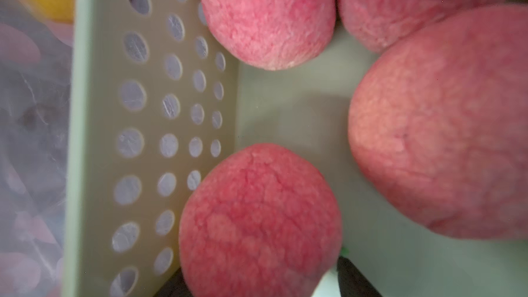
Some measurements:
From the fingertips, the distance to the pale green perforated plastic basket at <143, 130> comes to 78 mm.
